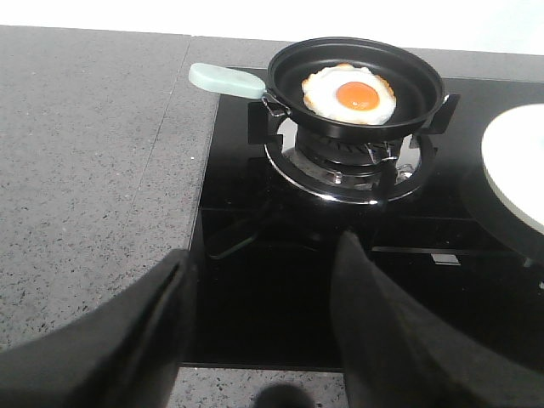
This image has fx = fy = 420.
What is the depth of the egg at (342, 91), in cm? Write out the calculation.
Real size ≈ 9.1 cm
Opposite edges: (301, 85), (395, 101)
Size in pixels = √((395 − 301)² + (101 − 85)²) = 95 px
Depth = focal length × real size / size in pixels = 420 × 9.1 / 95 = 40.2 cm
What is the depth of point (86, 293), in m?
0.318
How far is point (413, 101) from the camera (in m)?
0.408
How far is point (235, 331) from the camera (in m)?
0.299
